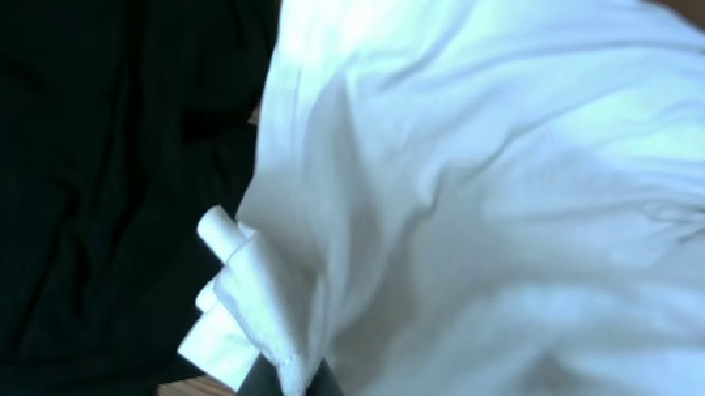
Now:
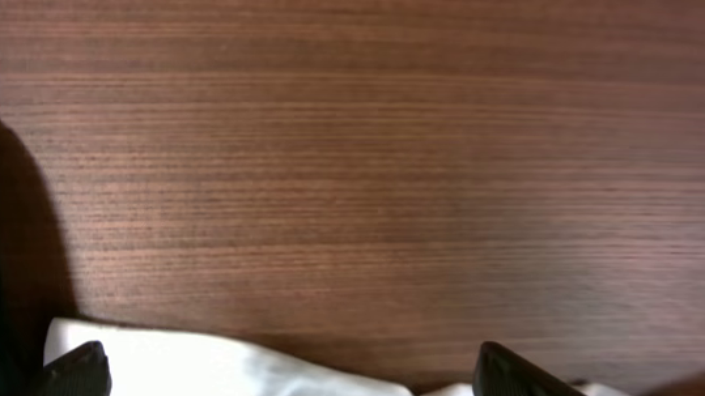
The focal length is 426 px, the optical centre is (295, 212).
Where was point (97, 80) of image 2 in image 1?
out of view
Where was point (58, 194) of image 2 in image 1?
out of view
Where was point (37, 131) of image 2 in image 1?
out of view
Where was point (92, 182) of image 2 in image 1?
out of view
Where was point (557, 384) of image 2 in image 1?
on the gripper
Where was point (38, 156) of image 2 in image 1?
out of view
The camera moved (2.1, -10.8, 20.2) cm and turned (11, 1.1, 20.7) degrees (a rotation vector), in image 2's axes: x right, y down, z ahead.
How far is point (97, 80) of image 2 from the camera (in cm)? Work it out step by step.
Match in image 1: out of view, so can't triangulate
Depth: about 17.2 cm
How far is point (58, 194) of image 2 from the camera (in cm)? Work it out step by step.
Match in image 1: out of view, so can't triangulate
Depth: about 16.6 cm
